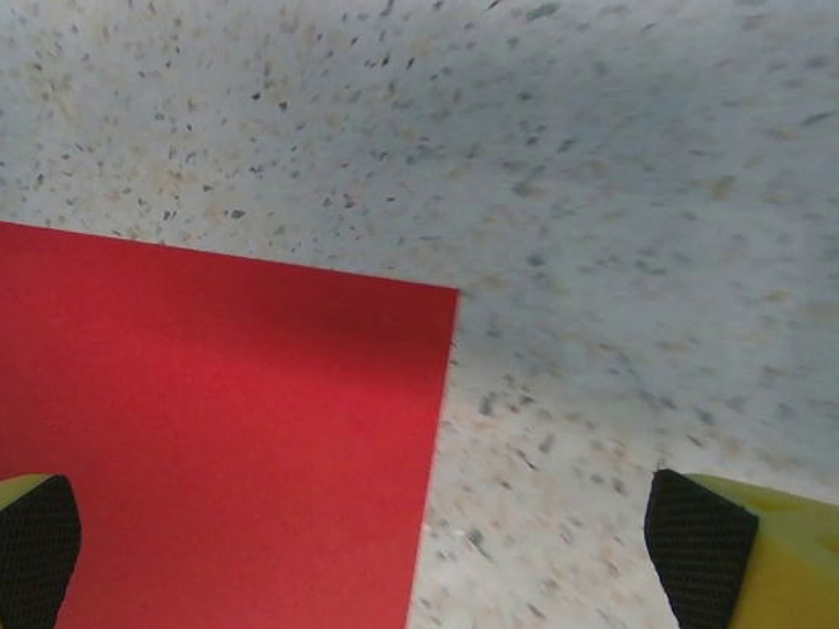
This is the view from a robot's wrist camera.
How long is a straight line from the fingertips to the red paper sheet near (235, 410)? In metres, please. Return JSON. -> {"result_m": 0.072}
